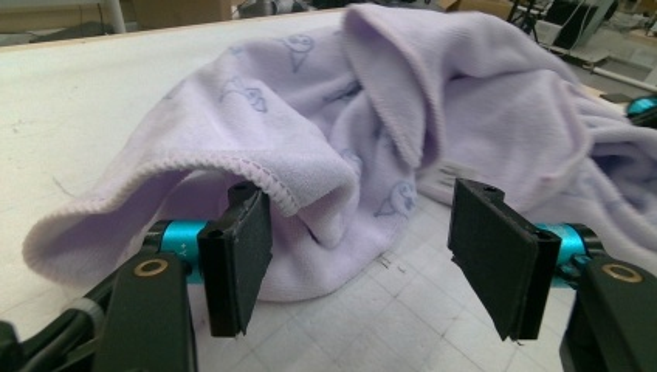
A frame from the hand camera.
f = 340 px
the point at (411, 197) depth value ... 178 mm.
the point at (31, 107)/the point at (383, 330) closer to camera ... The point at (383, 330).
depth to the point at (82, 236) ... 102 mm.
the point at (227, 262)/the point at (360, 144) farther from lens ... The point at (360, 144).
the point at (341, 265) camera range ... 148 mm.
